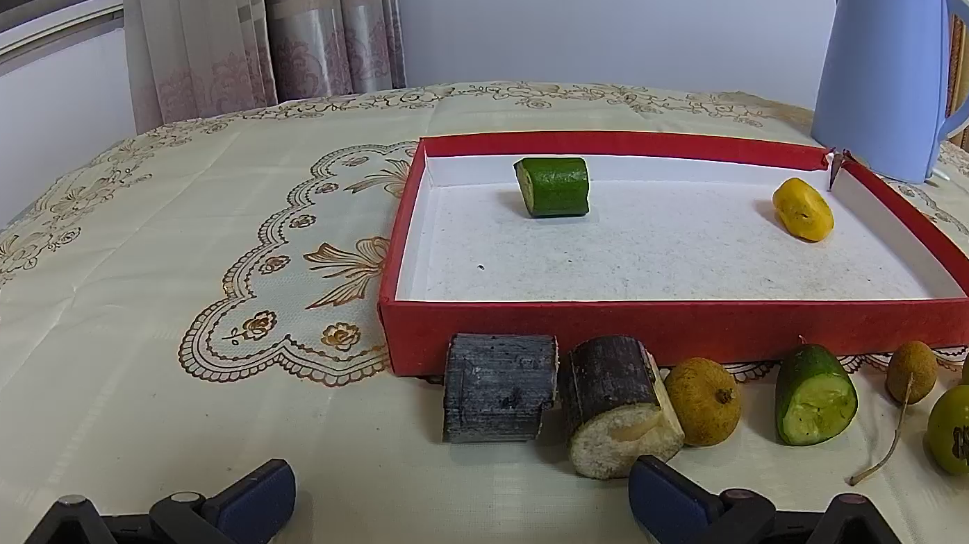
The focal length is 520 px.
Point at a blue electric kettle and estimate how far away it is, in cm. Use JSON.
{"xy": [863, 107], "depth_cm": 36.4}
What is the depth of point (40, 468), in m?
0.16
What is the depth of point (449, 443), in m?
0.17
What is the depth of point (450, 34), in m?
1.14
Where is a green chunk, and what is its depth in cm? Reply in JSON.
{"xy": [554, 183], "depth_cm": 26.5}
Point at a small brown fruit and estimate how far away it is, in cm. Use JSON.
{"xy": [704, 396], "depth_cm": 15.3}
